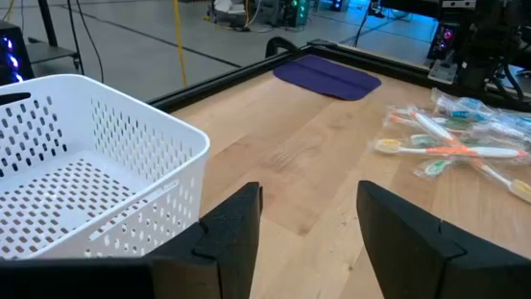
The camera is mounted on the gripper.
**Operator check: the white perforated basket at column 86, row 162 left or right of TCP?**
left

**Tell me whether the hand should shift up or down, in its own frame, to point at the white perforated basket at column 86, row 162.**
down

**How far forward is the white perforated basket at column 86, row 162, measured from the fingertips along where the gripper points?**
approximately 19.2 cm

